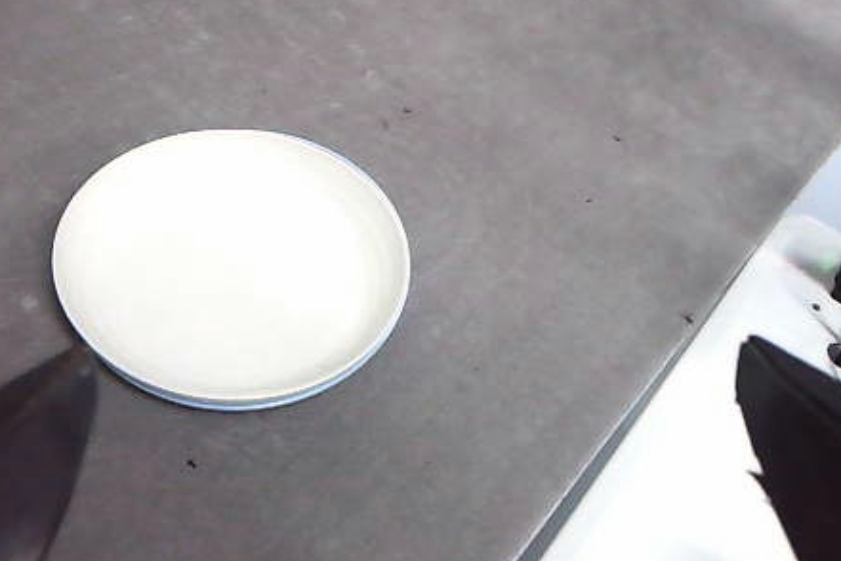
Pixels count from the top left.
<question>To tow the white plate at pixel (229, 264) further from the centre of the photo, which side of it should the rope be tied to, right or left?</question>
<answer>Left</answer>
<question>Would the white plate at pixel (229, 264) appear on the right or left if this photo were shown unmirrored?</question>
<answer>Left</answer>
